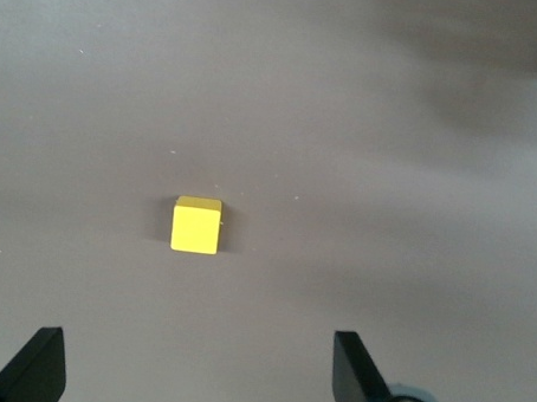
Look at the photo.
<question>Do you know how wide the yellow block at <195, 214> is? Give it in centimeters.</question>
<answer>4.9 cm</answer>
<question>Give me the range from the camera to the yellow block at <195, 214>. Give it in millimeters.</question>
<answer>486 mm</answer>
